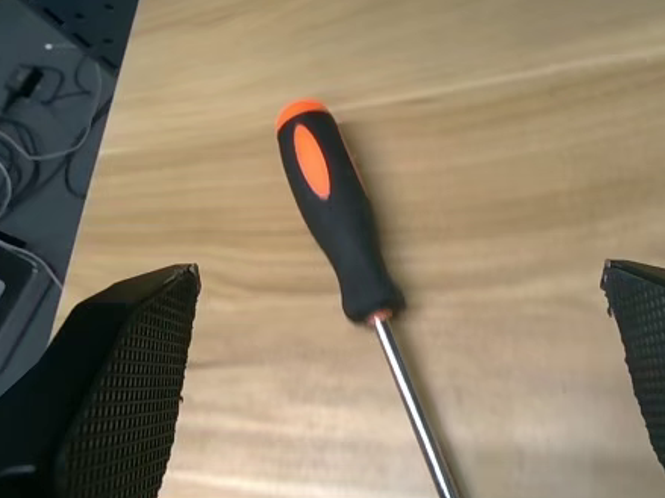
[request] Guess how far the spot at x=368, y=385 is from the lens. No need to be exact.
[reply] roughly 0.19 m
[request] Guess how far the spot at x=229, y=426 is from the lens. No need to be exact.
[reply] roughly 0.21 m
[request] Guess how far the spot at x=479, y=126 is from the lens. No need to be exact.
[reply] roughly 0.20 m
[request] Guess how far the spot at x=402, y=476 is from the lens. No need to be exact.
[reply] roughly 0.18 m
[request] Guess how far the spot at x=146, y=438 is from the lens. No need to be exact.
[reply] roughly 0.08 m
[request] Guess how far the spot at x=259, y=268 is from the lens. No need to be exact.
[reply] roughly 0.22 m
